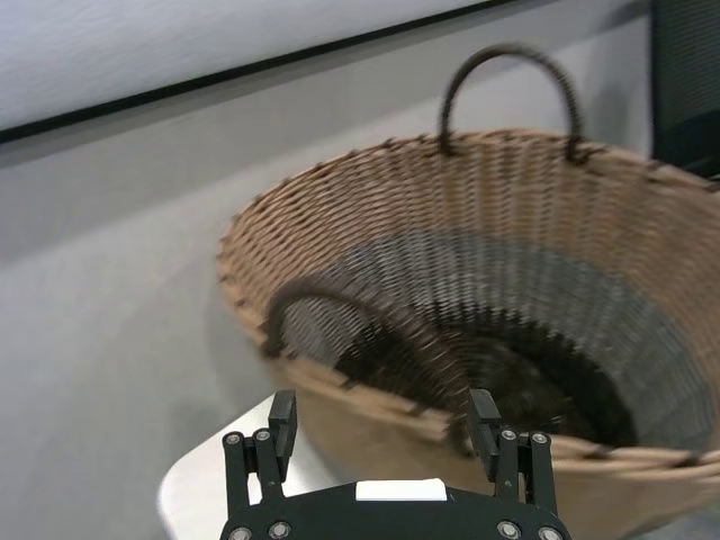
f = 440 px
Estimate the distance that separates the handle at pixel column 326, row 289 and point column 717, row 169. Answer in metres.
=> 1.329 m
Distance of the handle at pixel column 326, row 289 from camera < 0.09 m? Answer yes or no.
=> no
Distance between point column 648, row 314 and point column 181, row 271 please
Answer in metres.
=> 0.530 m
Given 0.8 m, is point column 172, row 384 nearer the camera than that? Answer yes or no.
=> yes
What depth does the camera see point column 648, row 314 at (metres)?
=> 0.396 m
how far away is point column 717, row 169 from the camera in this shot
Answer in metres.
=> 1.112 m
